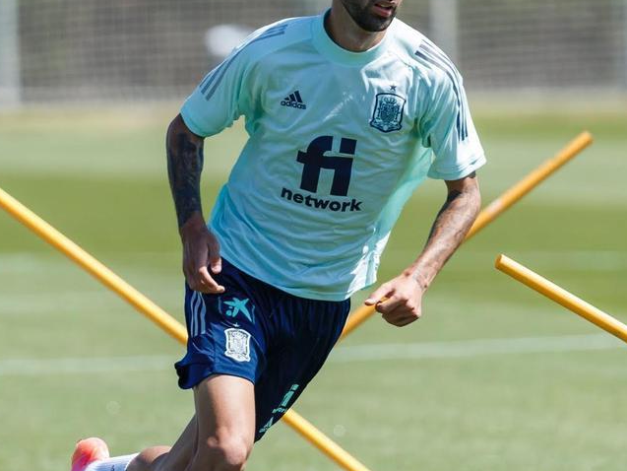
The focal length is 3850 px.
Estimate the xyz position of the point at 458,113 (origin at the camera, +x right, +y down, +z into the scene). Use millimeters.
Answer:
(498, -418, 13226)

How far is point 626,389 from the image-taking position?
23.0 meters

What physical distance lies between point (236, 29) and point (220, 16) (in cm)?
126

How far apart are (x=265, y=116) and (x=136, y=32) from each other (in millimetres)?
57940

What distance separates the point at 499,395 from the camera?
22.8 m

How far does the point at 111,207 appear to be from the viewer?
45.4 metres

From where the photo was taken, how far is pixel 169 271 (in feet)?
112

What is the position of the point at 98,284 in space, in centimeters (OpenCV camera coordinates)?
(-186, 42, 3337)

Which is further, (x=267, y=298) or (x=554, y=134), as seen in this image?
(x=554, y=134)

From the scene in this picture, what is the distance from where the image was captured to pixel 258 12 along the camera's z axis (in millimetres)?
73145

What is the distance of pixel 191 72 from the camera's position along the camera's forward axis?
7109 centimetres

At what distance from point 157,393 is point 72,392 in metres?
0.53

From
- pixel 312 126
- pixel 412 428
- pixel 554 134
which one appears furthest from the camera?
pixel 554 134

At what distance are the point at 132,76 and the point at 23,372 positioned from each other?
47.0 meters

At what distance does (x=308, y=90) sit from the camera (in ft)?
42.4

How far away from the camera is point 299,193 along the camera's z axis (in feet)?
43.3

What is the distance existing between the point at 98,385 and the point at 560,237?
16021mm

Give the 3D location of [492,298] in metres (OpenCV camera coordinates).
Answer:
(1.44, 0.50, 30.86)

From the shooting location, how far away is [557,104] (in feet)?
237

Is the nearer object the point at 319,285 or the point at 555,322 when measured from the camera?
the point at 319,285

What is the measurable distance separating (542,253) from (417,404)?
14.5 m

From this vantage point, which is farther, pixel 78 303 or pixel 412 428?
pixel 78 303

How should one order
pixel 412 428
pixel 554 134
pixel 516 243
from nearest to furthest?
pixel 412 428, pixel 516 243, pixel 554 134
